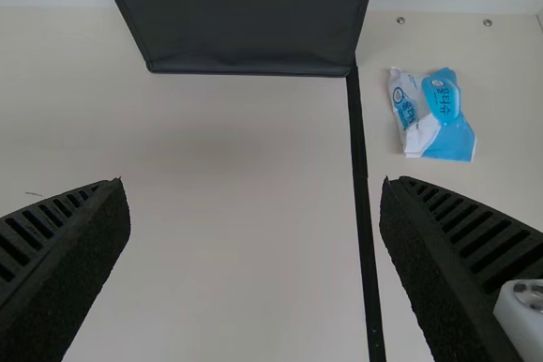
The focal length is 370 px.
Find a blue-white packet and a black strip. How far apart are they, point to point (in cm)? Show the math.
Blue-white packet: at (435, 131), depth: about 45.1 cm
Black strip: at (354, 101), depth: about 52.2 cm
Gap in the image plane: about 9.9 cm
Depth gap = 52.2 - 45.1 = 7.1 cm
Straight-line distance = sqrt(gap in the image plane^2 + depth gap^2) = sqrt(9.9^2 + 7.1^2) = 12.2 cm
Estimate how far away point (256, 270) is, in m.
0.422
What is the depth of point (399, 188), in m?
0.105
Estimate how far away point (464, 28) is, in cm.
58.5
